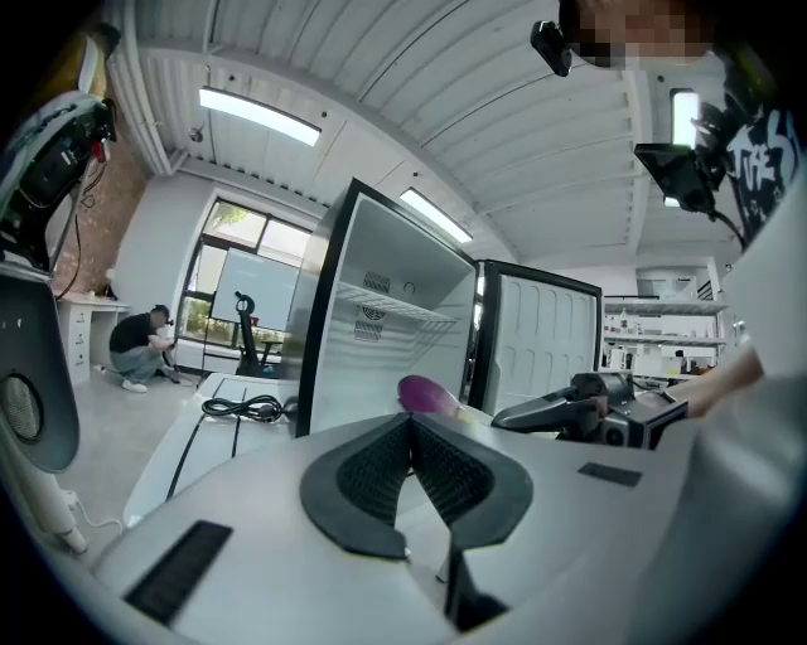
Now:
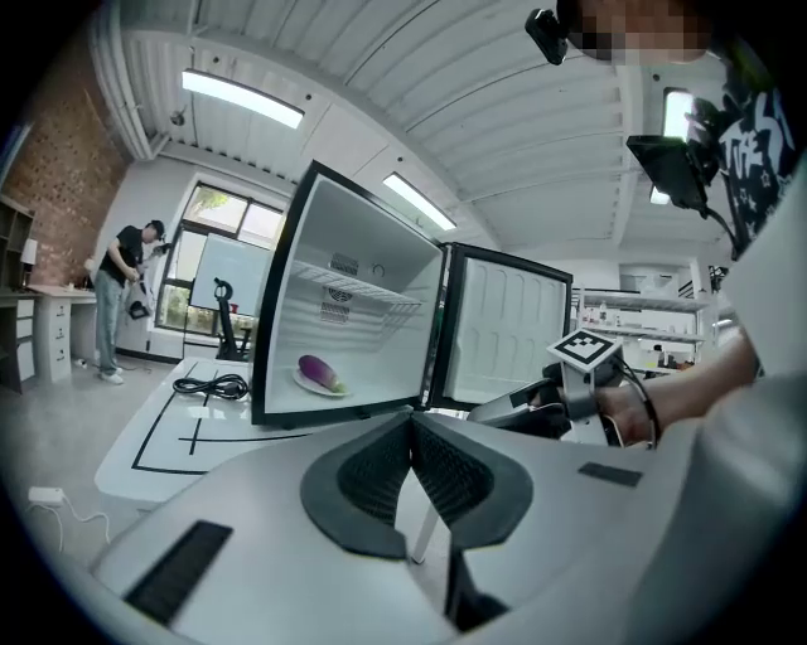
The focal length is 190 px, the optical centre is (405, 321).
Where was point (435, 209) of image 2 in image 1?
[451, 222]
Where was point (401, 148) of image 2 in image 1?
[417, 163]
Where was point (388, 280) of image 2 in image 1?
[419, 297]
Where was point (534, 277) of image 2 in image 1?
[565, 292]
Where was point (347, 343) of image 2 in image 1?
[379, 361]
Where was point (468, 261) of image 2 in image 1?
[502, 278]
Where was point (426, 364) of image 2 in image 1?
[463, 383]
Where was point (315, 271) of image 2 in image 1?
[354, 291]
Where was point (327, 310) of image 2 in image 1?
[360, 329]
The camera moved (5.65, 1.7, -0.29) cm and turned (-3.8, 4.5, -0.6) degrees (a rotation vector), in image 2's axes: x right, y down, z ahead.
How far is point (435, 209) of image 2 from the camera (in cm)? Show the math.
Same point in image 1: (451, 222)
Lens distortion: too large to triangulate
Depth by eye ~ 217.4 cm
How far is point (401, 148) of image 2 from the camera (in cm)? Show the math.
Same point in image 1: (417, 163)
Lens distortion: too large to triangulate
Depth by eye ~ 146.9 cm
